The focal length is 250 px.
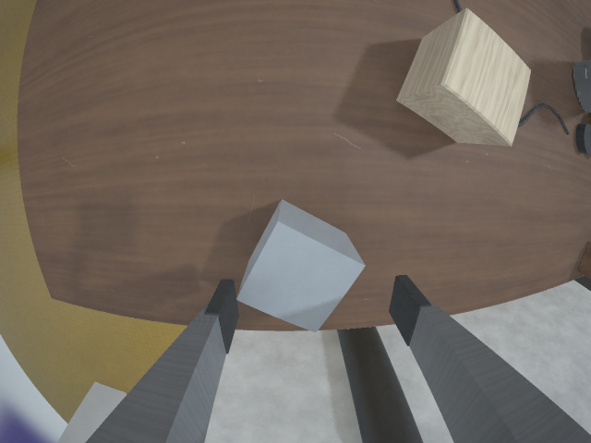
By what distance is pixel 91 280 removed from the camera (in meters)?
0.152

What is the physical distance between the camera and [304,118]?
0.124 meters

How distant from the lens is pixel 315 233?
0.109 meters

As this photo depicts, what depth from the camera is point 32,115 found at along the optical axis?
0.110 metres

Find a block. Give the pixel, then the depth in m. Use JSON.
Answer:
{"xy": [299, 269], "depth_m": 0.103}

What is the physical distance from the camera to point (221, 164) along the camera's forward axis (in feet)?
0.427

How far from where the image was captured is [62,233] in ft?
0.458

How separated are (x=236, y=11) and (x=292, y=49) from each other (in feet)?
0.136

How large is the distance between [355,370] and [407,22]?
19.20 inches

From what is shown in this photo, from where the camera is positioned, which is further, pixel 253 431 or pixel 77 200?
pixel 253 431

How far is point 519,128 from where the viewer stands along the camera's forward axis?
12.3cm

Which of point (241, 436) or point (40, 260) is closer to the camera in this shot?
point (40, 260)

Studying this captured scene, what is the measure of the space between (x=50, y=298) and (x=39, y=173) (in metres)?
2.093

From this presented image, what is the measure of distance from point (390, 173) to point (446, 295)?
106 millimetres

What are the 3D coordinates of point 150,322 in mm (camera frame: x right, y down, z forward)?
(-858, 596, 1229)

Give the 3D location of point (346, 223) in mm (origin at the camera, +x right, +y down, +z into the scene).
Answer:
(29, 1, 141)

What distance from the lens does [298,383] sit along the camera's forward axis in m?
0.406
